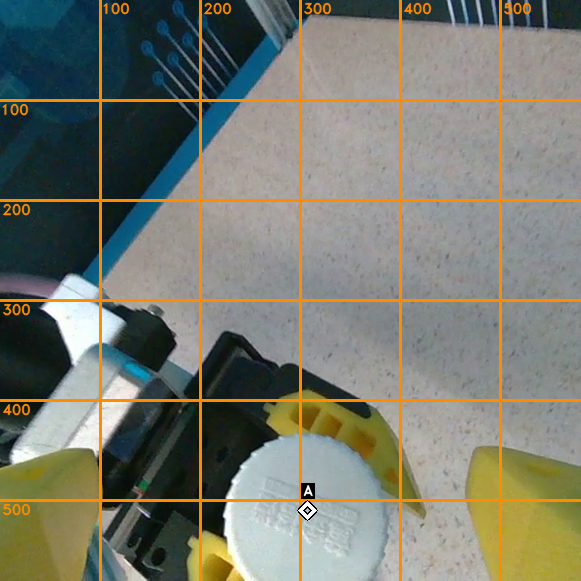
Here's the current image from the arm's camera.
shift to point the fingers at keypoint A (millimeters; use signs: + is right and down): [6, 27]
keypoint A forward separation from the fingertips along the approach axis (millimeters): 13
